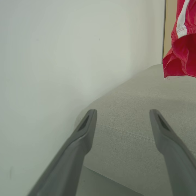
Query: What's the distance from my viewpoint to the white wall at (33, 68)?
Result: 50.2 centimetres
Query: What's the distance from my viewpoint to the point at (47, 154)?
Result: 62.7 centimetres
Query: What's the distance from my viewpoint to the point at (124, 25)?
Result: 83.1 centimetres
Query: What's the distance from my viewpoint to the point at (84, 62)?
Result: 66.6 centimetres
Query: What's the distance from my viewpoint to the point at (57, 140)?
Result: 65.0 centimetres
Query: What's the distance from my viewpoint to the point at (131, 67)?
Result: 104.0 centimetres
